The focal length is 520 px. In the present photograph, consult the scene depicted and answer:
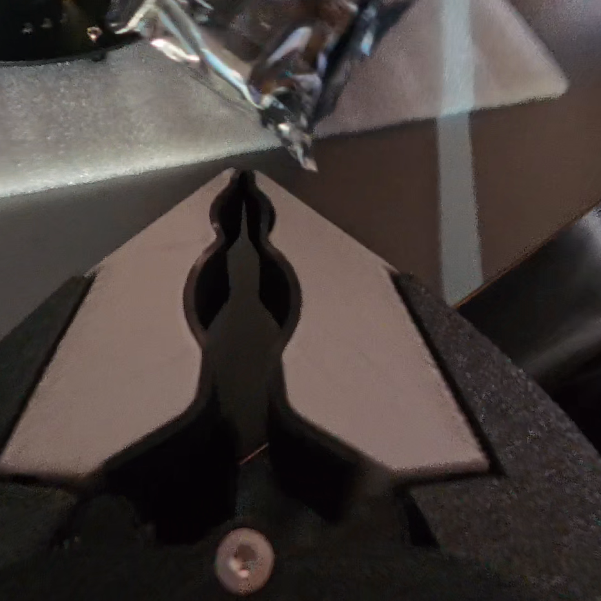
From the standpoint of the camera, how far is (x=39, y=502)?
0.062 meters

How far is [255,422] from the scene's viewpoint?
144 millimetres

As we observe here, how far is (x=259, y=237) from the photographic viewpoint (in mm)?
123

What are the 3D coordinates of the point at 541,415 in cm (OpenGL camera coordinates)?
(3.2, -1.5, -7.7)

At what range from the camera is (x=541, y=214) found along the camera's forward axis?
0.198m

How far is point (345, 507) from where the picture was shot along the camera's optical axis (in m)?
0.077

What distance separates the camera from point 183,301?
8.8 cm

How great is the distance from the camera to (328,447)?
72 mm

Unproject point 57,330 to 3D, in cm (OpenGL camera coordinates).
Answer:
(-4.0, -0.4, -8.1)

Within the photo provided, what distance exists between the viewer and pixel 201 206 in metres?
0.112

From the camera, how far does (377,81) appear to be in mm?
201

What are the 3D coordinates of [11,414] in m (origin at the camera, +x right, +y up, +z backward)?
(-0.040, -0.015, -0.070)
